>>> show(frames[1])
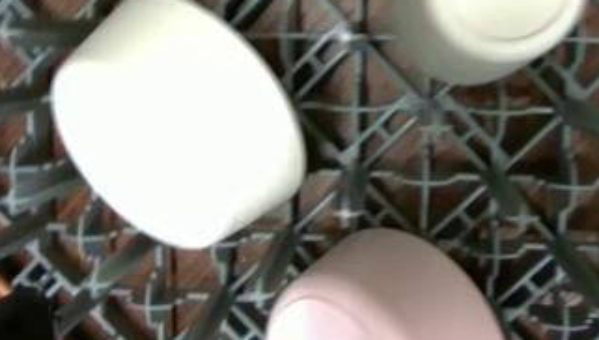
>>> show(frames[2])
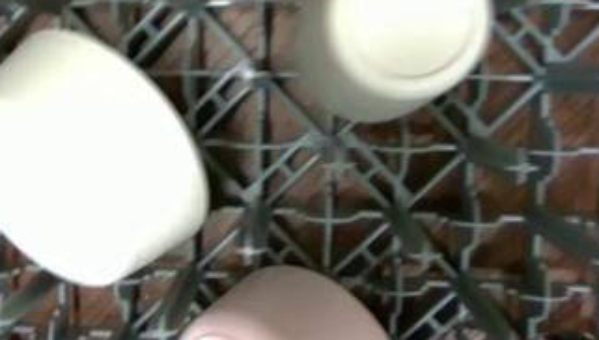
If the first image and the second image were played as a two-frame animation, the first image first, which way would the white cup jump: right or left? Left.
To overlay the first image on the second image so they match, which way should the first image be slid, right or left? Left.
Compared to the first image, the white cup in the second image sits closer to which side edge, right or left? Left.
